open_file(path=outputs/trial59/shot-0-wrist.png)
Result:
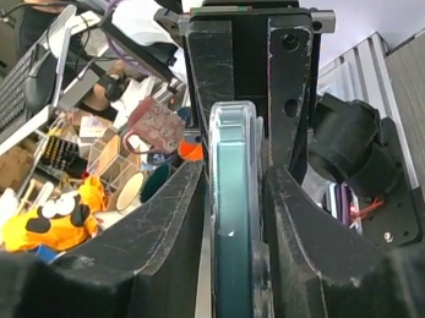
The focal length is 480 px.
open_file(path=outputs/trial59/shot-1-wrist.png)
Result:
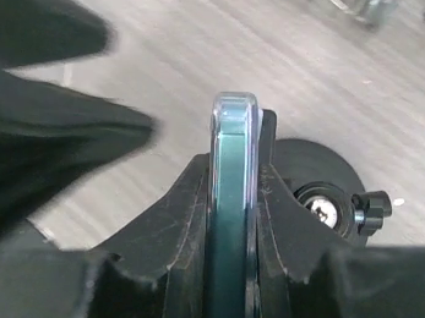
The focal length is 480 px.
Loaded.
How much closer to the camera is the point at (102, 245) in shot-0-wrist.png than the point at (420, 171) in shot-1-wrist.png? 27.0 cm.
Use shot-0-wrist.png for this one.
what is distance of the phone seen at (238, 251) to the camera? 10.9 cm.
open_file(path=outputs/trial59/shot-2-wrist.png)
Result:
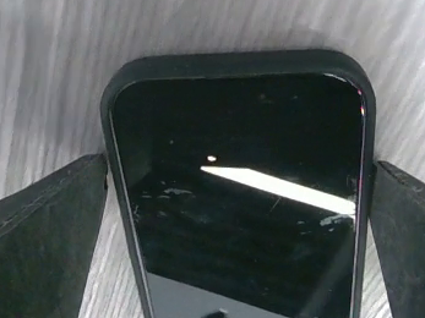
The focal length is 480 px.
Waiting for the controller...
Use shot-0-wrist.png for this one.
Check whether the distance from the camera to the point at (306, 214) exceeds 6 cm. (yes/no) Yes.
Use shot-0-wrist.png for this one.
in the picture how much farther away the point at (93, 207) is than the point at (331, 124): 245.2 cm.
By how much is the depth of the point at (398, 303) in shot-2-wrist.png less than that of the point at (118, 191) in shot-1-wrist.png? 25.5 cm.
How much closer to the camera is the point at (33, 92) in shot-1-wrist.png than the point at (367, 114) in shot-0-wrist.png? 39.6 cm.
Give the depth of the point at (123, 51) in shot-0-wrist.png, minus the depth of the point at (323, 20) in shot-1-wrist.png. 28.4 cm.
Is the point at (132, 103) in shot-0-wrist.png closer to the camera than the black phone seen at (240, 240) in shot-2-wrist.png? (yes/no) No.
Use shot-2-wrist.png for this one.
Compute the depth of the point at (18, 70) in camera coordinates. 14.6 cm.
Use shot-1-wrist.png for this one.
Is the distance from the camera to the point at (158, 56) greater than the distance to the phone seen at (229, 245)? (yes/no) Yes.
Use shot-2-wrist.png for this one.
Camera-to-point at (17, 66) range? 14.6 cm.
